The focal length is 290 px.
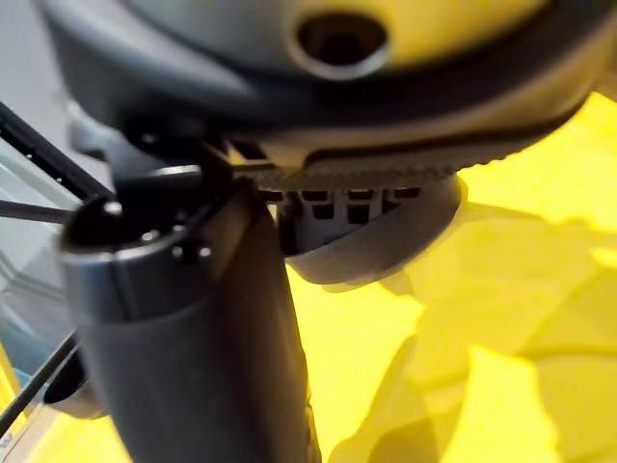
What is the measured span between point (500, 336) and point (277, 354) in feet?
0.316

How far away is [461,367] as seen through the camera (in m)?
0.115

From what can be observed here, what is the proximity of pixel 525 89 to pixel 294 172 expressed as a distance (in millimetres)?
47

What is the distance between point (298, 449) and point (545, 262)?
0.397 ft

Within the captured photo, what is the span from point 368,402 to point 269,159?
11.4 centimetres

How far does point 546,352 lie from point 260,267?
0.357 ft

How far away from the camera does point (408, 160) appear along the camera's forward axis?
2.56 inches

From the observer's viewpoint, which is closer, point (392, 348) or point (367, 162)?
point (367, 162)

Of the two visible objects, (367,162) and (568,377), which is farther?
(568,377)

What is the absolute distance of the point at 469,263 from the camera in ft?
0.463

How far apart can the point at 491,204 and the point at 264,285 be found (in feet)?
0.464

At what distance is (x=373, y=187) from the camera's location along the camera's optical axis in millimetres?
78

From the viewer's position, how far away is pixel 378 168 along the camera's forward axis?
6.8cm

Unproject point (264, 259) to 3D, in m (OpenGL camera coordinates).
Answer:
(-0.011, -0.005, -0.065)

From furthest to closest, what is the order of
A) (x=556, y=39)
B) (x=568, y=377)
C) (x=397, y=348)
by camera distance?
1. (x=397, y=348)
2. (x=568, y=377)
3. (x=556, y=39)

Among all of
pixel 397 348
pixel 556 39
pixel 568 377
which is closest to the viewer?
pixel 556 39

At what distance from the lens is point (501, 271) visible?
131mm

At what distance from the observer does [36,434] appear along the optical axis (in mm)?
312

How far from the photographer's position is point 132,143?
5.7 cm

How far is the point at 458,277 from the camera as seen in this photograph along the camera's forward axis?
140 mm

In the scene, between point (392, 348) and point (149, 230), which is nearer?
point (149, 230)

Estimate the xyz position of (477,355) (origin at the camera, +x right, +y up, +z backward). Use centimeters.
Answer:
(6.4, -4.7, -11.5)

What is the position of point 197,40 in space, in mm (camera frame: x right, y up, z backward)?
(-19, 32, -48)
